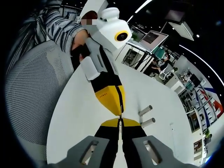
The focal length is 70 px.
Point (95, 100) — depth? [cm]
24.5 centimeters
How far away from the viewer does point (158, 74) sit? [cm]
210.2 centimeters
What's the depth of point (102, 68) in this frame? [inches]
4.1 inches
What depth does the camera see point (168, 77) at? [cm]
292.6 centimeters
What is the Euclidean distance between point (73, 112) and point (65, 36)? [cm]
20.6 centimeters
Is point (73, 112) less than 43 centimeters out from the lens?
Yes
